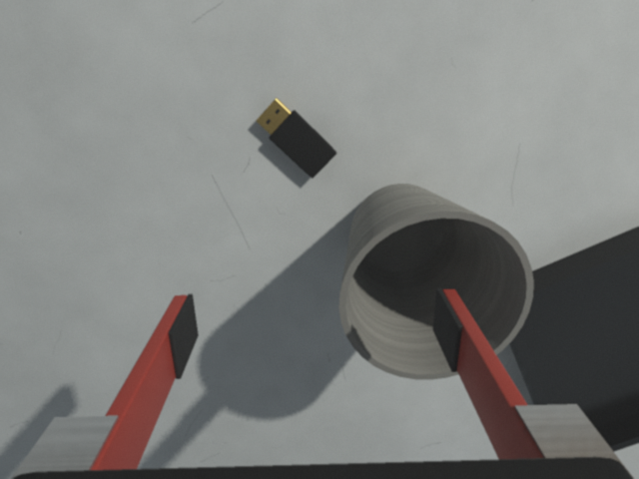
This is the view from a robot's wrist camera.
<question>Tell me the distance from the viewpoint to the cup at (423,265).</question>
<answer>Somewhere near 27.1 cm.</answer>
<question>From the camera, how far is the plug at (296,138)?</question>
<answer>23.7 cm from the camera.</answer>
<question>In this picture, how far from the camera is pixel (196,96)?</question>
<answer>Depth: 23.5 cm.</answer>
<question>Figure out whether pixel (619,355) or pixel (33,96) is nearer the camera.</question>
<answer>Pixel (33,96) is closer to the camera.</answer>
